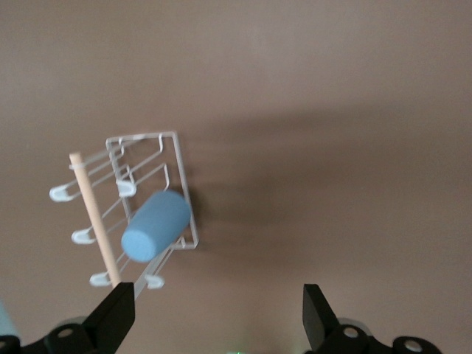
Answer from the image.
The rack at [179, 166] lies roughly 36.3 centimeters from the fingertips.
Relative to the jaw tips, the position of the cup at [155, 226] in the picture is higher.
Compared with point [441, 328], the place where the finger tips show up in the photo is higher.
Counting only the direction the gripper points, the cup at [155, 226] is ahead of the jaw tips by 25.3 centimeters.
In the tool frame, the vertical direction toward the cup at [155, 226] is down.
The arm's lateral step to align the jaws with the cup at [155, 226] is 11.1 centimeters to the left.
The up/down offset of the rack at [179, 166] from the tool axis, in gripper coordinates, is 5.7 centimeters up.
